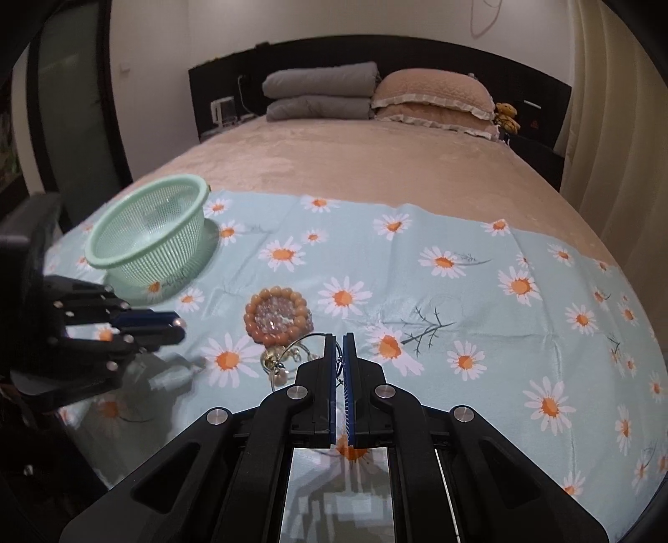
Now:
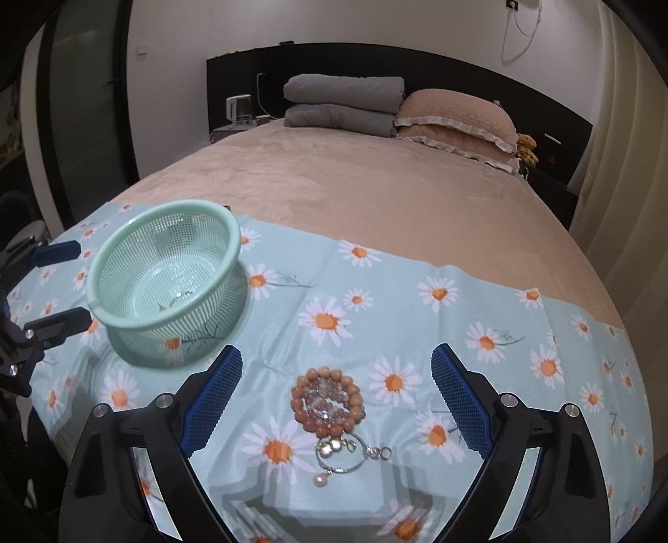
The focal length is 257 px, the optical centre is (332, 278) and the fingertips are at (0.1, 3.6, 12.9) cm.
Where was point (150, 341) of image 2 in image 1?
[136, 288]
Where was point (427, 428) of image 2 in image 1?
[377, 338]
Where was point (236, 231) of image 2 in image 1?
[204, 188]
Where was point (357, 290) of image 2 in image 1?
[314, 230]
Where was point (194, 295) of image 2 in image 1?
[165, 232]
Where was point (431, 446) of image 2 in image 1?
[384, 357]
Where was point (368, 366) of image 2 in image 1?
[318, 285]
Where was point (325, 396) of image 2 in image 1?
[275, 311]
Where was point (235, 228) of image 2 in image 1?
[203, 186]
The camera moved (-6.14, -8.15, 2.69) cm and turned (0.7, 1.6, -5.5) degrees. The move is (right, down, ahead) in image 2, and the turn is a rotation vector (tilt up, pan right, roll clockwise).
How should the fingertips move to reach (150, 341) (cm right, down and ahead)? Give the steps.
Same point in image 1: (136, 288)
Lens distortion: too large to triangulate
Depth ≈ 23.9 cm
Right of the camera ≈ -21.3 cm
Down from the camera ≈ 7.4 cm
Offset = (right, down, depth) − fingertips = (-21.3, 7.4, 23.9) − (0.1, 3.6, 12.9) = (-21.4, 3.8, 11.0) cm
If I closed now, would that point be between the fingertips? no
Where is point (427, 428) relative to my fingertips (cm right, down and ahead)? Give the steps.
Same point in image 1: (377, 338)
Lens distortion: too large to triangulate
Depth ≈ 20.2 cm
Right of the camera ≈ 9.1 cm
Down from the camera ≈ 14.3 cm
Offset = (right, down, depth) − fingertips = (9.1, 14.3, 20.2) − (0.1, 3.6, 12.9) = (9.0, 10.7, 7.3) cm
If I closed now, would that point be between the fingertips? no
